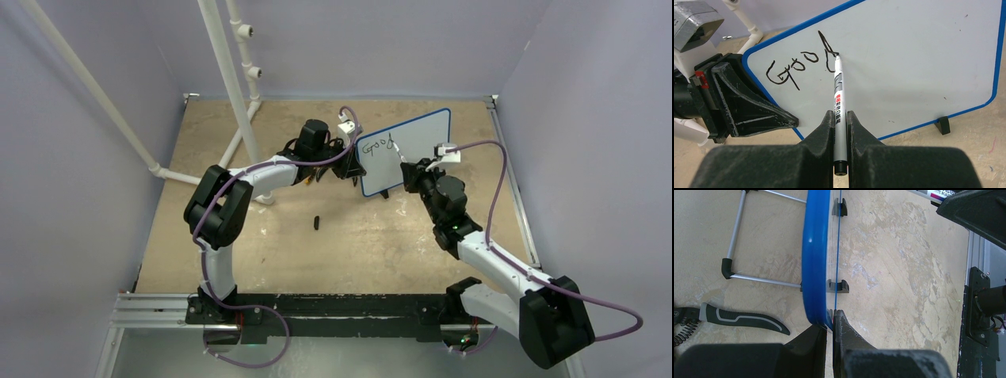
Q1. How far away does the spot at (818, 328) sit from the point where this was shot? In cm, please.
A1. ~9.8 cm.

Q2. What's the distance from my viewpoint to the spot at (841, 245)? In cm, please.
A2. ~30.2 cm.

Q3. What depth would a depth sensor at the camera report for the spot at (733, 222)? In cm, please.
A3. ~23.5 cm.

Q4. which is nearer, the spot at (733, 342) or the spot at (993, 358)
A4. The spot at (733, 342).

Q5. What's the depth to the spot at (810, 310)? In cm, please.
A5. ~7.7 cm.

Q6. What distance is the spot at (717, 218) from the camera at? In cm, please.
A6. ~22.8 cm.

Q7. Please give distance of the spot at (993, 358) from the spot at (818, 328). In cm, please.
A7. ~48.1 cm.

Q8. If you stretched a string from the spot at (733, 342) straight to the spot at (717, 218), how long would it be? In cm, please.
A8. ~16.7 cm.

